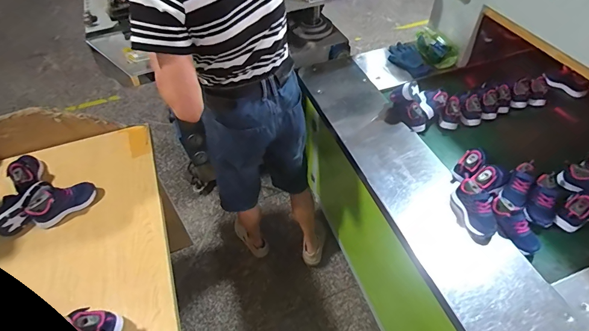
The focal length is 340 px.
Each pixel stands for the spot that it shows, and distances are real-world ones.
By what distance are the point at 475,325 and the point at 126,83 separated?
1246 millimetres

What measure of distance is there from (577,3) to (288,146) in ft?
3.063

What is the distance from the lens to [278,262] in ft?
5.200

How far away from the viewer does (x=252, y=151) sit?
1.040 meters

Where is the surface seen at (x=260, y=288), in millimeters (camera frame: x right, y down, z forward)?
(-153, 554, 1531)

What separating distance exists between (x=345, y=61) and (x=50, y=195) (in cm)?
111.9

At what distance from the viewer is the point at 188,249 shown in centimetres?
167.4

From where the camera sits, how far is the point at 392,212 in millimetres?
953

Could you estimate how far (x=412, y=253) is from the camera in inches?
35.12

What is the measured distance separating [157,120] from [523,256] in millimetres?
2179

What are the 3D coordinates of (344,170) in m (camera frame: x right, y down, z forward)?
(0.253, 0.023, 1.732)

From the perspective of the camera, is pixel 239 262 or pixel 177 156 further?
pixel 177 156

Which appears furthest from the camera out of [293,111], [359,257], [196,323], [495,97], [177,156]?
[177,156]

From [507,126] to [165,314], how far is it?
1.206 metres

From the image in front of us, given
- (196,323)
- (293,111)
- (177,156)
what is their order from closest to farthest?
(293,111)
(196,323)
(177,156)

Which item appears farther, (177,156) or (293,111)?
(177,156)

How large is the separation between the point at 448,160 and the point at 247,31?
0.723 meters

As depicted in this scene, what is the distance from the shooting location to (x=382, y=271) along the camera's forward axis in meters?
1.528

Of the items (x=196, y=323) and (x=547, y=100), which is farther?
(x=196, y=323)

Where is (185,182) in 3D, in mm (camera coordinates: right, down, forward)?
(-635, 96, 1976)

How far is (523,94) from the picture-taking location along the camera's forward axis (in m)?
1.205

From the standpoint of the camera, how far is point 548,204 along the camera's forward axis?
0.910 meters

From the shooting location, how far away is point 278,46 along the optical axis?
0.852 metres
